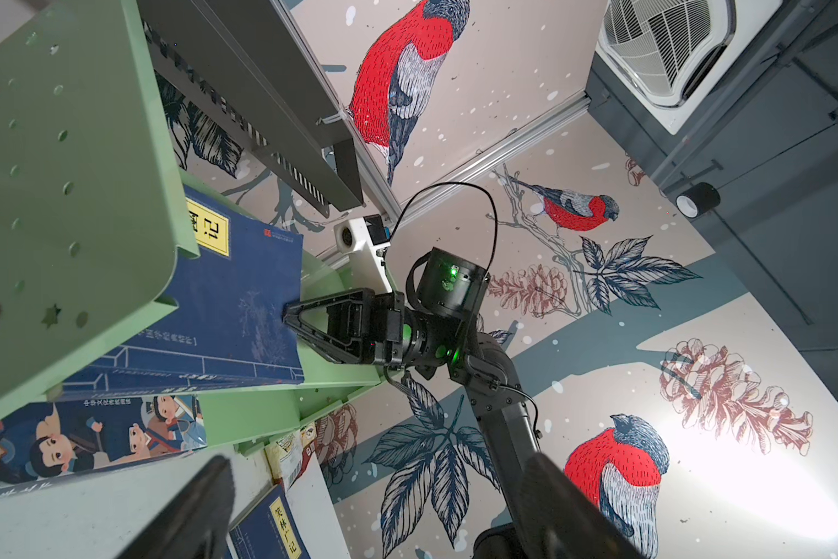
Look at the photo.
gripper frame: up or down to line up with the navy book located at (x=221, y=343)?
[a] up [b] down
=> b
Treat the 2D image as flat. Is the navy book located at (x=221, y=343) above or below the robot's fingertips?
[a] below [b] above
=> b
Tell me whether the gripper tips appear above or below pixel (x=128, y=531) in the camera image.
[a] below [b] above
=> b
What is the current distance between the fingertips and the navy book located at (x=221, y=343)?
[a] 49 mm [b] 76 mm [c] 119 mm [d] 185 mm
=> d
